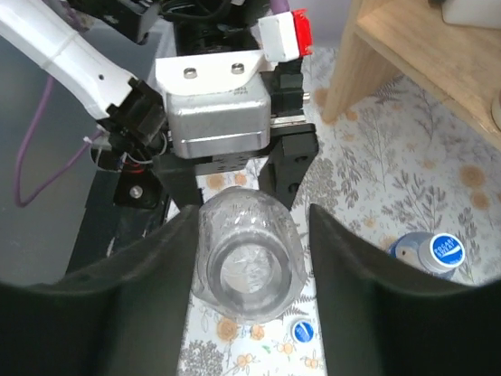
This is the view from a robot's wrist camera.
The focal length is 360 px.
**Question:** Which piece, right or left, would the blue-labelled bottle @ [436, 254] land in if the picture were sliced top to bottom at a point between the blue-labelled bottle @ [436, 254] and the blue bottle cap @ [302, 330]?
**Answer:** Right

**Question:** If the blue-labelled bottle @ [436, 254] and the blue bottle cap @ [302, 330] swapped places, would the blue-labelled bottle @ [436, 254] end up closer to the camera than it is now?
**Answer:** No

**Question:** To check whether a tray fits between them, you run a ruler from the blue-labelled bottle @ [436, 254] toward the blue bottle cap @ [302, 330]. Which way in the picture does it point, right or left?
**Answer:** Left

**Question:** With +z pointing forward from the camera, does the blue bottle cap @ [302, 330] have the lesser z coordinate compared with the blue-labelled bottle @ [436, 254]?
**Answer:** No

